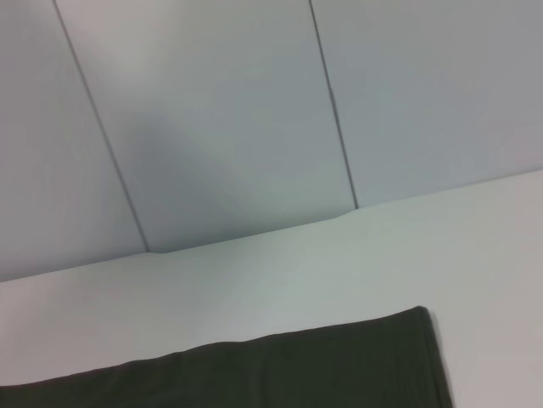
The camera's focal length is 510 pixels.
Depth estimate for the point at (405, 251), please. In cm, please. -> 67.9
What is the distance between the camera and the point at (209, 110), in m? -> 0.862
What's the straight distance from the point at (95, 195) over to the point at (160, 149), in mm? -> 157
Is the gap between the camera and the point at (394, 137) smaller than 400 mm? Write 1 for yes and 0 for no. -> 0
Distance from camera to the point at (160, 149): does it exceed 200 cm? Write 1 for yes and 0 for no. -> 0
